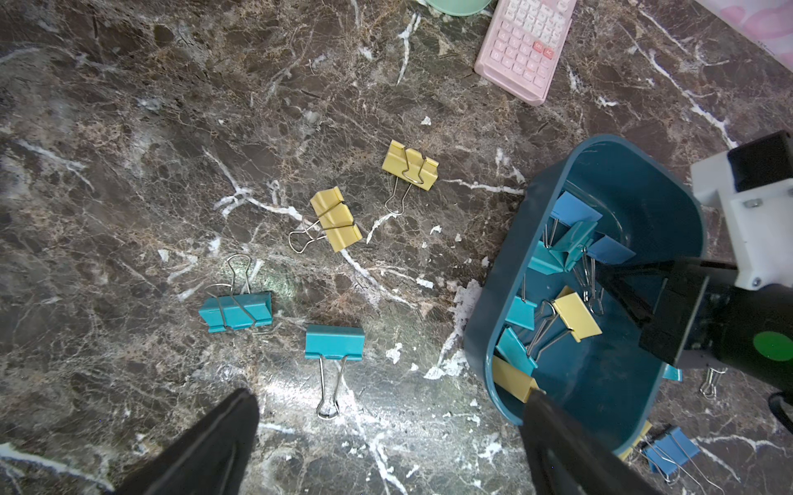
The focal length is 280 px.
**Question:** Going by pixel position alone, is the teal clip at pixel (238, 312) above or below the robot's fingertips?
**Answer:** Above

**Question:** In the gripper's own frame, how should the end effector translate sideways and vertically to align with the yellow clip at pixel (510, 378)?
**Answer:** Right by 4.3 in, down by 4.7 in

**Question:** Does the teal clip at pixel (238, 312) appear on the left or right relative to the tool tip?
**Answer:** Left

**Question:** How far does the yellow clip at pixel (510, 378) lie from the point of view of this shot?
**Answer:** 9.7 in

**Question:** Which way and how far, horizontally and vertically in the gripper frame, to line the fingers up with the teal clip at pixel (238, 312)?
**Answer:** Left by 4.8 in, down by 2.3 in

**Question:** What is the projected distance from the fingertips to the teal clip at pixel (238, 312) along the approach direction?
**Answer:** 4.6 in

